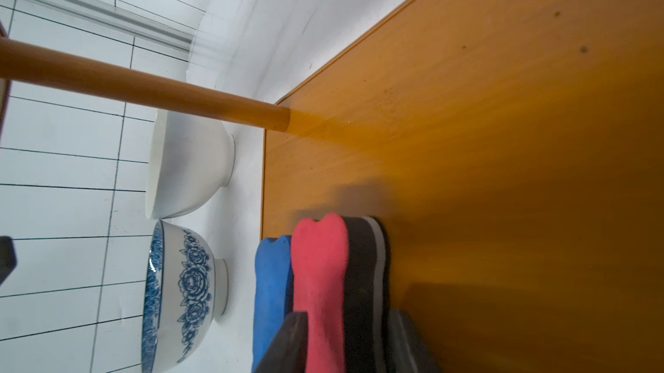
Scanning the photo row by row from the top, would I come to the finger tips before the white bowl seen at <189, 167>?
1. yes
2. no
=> 2
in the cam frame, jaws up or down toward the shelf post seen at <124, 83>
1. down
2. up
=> 2
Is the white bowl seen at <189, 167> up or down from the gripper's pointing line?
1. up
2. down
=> 2
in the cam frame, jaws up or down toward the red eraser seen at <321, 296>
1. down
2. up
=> 2
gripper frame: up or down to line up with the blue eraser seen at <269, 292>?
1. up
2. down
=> 2
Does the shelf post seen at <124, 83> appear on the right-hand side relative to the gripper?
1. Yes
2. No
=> 2
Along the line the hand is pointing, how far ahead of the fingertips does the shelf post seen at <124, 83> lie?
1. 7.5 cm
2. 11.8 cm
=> 1
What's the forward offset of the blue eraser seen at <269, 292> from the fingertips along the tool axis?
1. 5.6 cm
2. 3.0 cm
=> 2
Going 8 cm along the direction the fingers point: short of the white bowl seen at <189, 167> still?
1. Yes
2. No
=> 1
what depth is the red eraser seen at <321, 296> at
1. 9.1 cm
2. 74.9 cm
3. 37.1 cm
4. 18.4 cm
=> 1
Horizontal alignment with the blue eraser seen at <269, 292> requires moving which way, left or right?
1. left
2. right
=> 1
